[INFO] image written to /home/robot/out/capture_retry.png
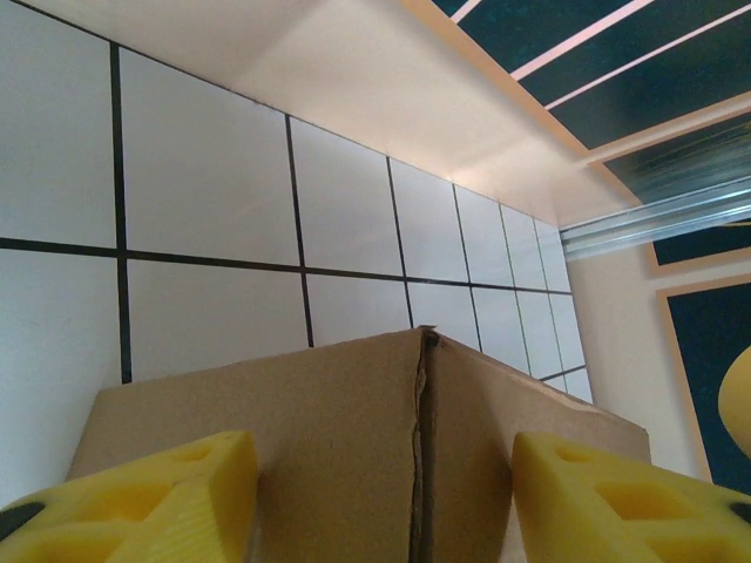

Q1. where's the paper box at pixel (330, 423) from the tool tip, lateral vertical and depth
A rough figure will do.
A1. 0.01 meters left; 0.00 meters up; 0.00 meters forward

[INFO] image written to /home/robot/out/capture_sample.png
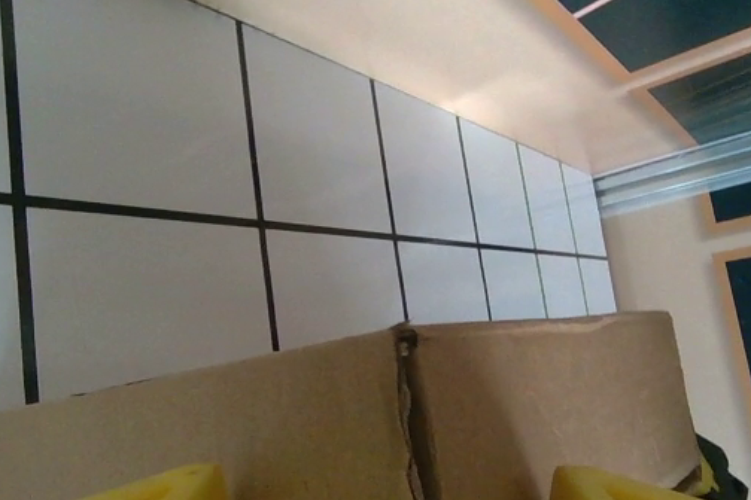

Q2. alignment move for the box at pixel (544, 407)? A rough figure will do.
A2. 0.03 meters right; 0.01 meters up

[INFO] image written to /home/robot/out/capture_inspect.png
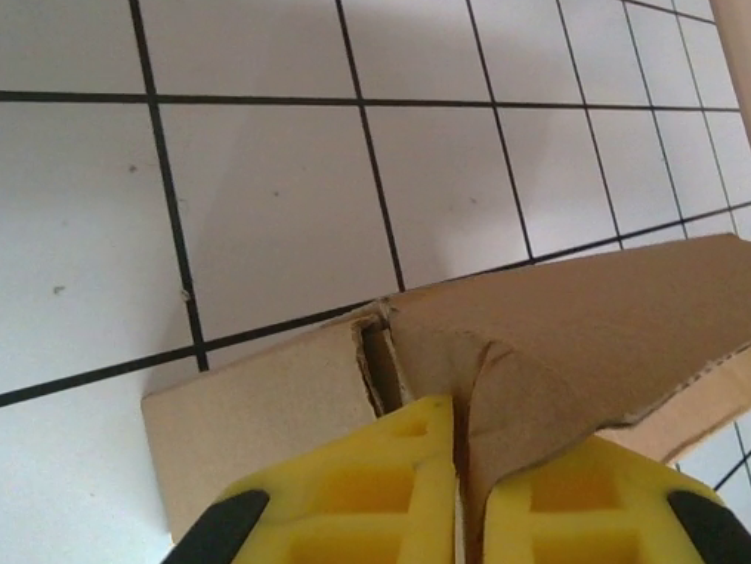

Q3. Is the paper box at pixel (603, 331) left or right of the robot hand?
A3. right

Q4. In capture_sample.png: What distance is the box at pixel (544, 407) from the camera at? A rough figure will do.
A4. 0.10 meters

